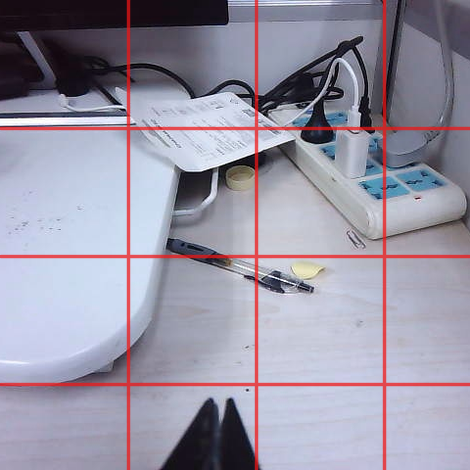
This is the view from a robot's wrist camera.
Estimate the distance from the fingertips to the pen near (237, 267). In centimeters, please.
26.8 cm
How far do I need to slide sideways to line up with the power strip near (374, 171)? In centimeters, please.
Right by 11.1 cm
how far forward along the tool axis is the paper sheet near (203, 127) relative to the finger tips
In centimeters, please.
36.5 cm
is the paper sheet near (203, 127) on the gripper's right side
No
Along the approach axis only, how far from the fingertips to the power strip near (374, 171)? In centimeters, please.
34.1 cm
